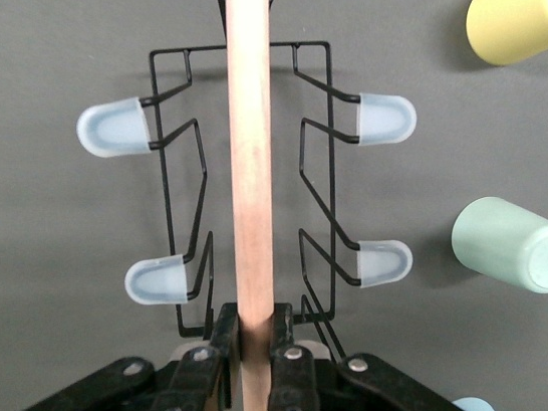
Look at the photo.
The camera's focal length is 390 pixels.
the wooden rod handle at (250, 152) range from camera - 0.135 m
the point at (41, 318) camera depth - 0.351 m
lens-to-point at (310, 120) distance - 0.347 m
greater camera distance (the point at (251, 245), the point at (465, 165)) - the point at (465, 165)
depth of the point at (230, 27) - 0.128 m
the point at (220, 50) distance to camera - 0.329 m
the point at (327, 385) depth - 0.112 m
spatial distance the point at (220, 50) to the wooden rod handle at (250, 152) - 0.228 m
